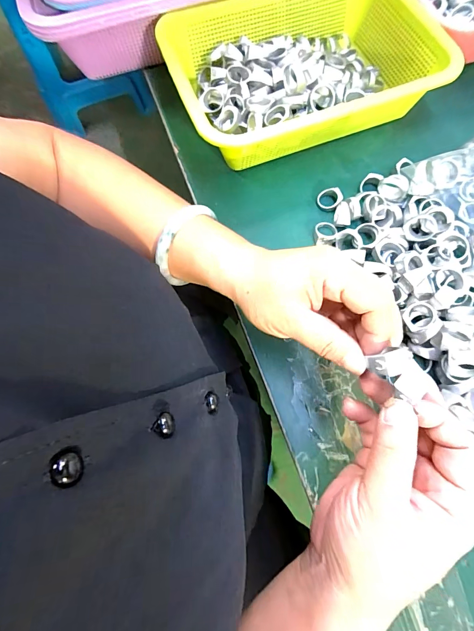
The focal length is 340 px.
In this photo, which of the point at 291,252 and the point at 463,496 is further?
the point at 291,252

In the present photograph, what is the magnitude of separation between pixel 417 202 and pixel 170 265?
24.8cm

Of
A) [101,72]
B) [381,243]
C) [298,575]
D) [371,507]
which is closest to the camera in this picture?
[371,507]

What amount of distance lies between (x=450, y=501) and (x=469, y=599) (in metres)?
0.130

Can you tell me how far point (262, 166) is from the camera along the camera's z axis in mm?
352

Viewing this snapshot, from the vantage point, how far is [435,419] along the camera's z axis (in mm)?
192

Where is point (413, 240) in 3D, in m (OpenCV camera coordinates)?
(0.164, -0.074, 0.303)

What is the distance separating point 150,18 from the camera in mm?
323

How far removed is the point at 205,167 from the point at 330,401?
0.269 meters

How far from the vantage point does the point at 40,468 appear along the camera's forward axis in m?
0.120

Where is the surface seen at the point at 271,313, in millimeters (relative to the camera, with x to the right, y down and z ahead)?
(23, -5, 220)

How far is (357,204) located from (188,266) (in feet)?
0.607

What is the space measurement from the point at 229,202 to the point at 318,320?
0.198 meters

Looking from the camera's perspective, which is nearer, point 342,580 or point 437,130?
point 342,580

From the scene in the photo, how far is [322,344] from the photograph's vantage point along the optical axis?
0.213 m

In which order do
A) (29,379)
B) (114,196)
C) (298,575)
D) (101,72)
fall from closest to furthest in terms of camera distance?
(29,379) < (298,575) < (114,196) < (101,72)

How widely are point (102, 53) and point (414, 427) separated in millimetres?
457

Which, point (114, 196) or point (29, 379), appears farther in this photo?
point (114, 196)

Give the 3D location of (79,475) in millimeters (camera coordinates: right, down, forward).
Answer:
(-54, 53, 127)

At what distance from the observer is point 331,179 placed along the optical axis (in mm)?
348

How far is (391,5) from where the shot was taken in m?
0.317

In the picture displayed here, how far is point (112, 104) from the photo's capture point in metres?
1.188

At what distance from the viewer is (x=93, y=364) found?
0.496 ft
